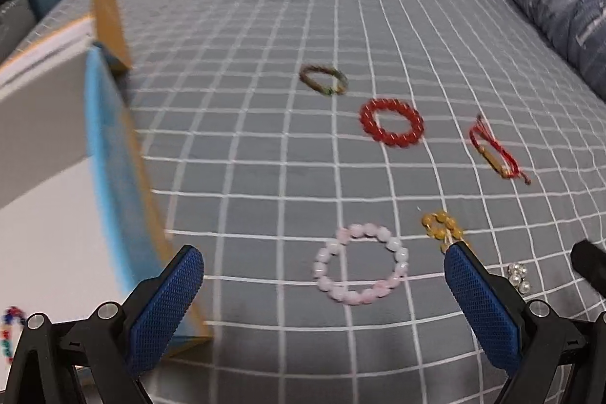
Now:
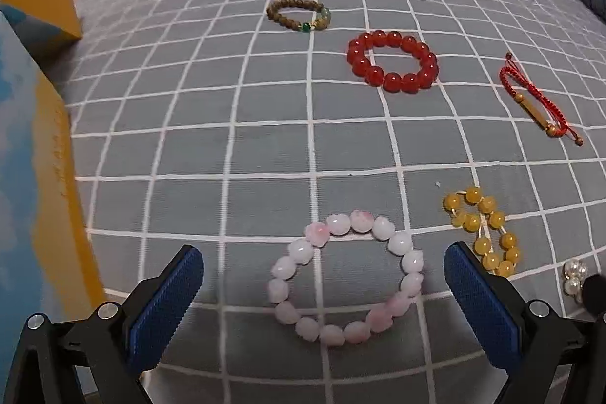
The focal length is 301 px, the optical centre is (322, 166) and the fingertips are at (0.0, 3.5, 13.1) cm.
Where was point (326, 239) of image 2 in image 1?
[348, 239]
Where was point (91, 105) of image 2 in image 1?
[160, 135]
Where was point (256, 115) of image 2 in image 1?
[299, 158]
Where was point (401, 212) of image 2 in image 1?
[395, 225]
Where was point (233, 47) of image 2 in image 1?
[275, 102]
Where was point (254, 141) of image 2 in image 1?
[299, 176]
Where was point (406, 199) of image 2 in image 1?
[398, 217]
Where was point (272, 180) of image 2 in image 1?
[312, 202]
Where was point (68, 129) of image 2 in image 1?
[139, 150]
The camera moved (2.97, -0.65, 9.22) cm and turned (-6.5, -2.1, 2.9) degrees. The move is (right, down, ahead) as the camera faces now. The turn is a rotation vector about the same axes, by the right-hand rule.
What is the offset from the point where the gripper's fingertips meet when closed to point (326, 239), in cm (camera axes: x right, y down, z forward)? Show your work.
Same point in image 1: (348, 239)
Lens distortion: small
Without the rotation = (348, 239) rotated by (6.5, 2.1, -2.9) degrees = (361, 202)
Shift in y = 202 - 239 = -37 px
Pixels from centre = 202 - 166 = 36 px
Depth = (focal length * move down - pixels from centre * move ahead) / shift = (301 * (-0.65) - 36 * 9.22) / (-37) = (-195.65 - 331.92) / (-37) = -527.57 / (-37) = 14.3 cm
Right of the camera = (x - centre x) * depth / focal length = (326 - 322) * 14.3 / 301 = 0.2 cm
Down from the camera = (y - centre y) * depth / focal length = (239 - 166) * 14.3 / 301 = 3.5 cm
From the fingertips = (right, down, depth) - fingertips = (0.2, 3.5, 14.3) - (0.0, 3.5, 13.1) = (0.2, 0.0, 1.2) cm
Between the fingers? maybe
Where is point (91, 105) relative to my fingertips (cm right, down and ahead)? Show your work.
Same point in image 1: (160, 135)
Lens distortion: too large to triangulate
Estimated depth: about 19.6 cm
Right of the camera: about -19.6 cm
Down from the camera: about -5.2 cm
From the fingertips = (right, down, depth) - fingertips = (-19.6, -5.2, 19.6) - (0.0, 3.5, 13.1) = (-19.6, -8.7, 6.5) cm
Between the fingers? no
